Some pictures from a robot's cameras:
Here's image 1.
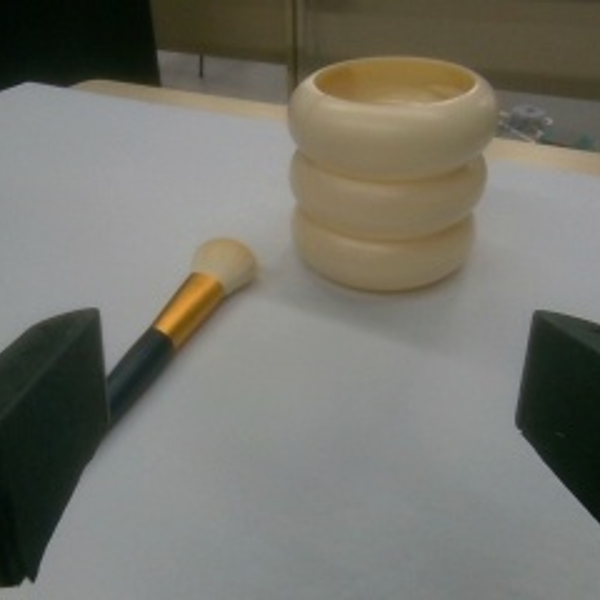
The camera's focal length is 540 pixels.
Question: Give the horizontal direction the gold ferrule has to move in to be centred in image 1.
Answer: Right

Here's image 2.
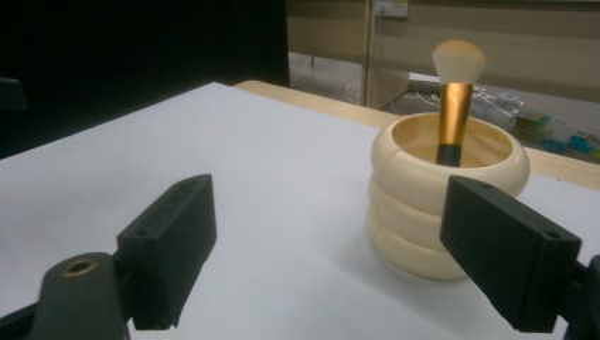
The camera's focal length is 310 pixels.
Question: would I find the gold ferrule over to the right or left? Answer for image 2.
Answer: Right

